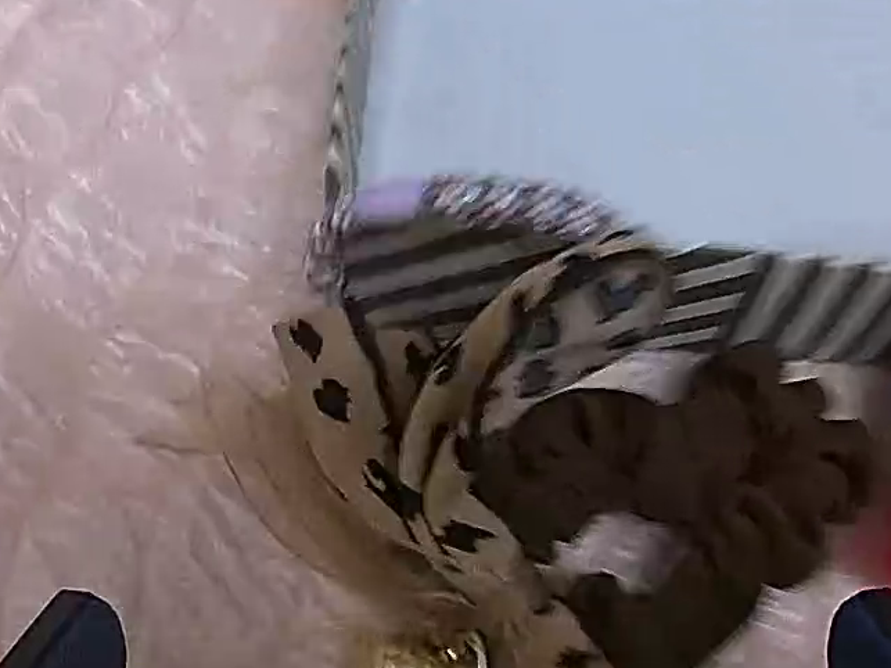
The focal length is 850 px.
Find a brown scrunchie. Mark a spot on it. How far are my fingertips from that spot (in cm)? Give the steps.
Where the fingertips would meet: pixel (477, 572), depth ~ 13.1 cm
Brown scrunchie: pixel (743, 462), depth ~ 14.9 cm
Ahead = object depth - fingertip depth = 14.9 - 13.1 = 1.8 cm
Right of the fingertips ~ 4.8 cm
Down from the fingertips ~ -1.5 cm
Total distance = sqrt(ahead**2 + right**2 + down**2) = sqrt(1.8**2 + 4.8**2 + (-1.5)**2) = 5.3 cm
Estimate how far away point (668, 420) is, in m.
0.15
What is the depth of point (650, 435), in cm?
14.7
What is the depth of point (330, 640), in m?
0.14
